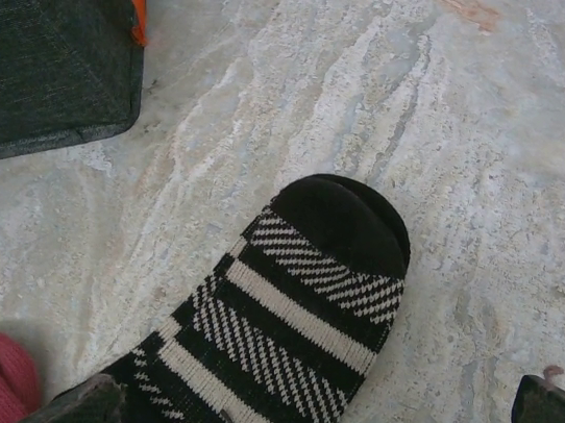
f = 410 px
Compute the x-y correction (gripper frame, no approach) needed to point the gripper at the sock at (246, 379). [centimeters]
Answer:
left 2.8 cm and down 5.1 cm
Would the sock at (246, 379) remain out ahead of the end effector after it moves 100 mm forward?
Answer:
no
